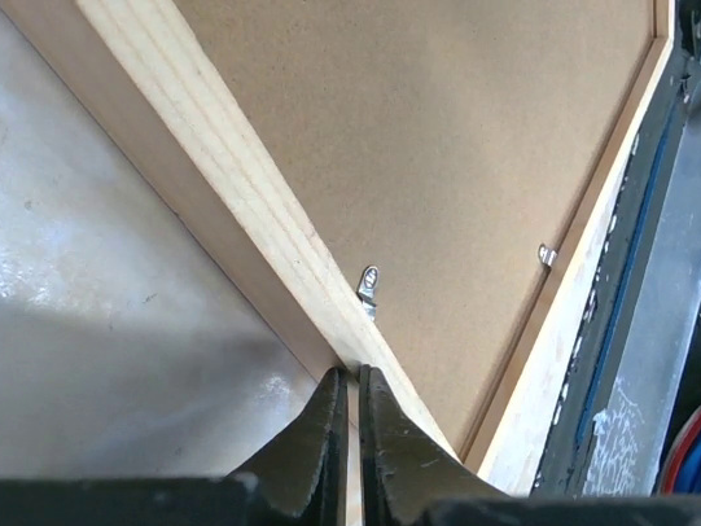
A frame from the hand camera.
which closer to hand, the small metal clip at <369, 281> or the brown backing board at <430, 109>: The small metal clip.
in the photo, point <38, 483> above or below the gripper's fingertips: Below.
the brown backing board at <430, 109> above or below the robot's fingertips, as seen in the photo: Above.
